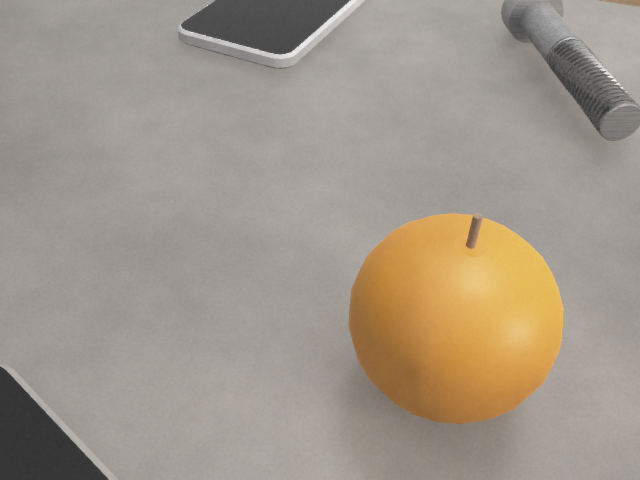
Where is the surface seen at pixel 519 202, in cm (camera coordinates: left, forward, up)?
(-8.3, 28.3, 1.6)

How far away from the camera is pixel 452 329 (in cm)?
16.9

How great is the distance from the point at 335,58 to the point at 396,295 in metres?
0.225

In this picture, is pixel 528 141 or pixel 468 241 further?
pixel 528 141

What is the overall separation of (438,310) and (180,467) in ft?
0.277

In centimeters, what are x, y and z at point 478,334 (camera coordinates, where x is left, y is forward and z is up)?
(-3.9, 16.8, -2.3)

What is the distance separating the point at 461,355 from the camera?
0.554ft

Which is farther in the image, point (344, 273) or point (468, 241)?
point (344, 273)

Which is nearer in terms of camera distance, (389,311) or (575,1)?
(389,311)

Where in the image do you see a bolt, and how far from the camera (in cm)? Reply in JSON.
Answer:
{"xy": [573, 65], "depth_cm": 32.9}

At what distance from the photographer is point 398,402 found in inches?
7.37

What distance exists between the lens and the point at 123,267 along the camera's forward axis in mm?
247

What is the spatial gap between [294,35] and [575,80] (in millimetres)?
147

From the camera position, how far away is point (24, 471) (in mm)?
178

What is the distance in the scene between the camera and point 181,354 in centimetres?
21.9

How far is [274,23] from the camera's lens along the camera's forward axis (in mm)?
381

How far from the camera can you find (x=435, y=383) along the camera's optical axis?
17.3 cm

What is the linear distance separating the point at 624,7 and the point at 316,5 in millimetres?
200
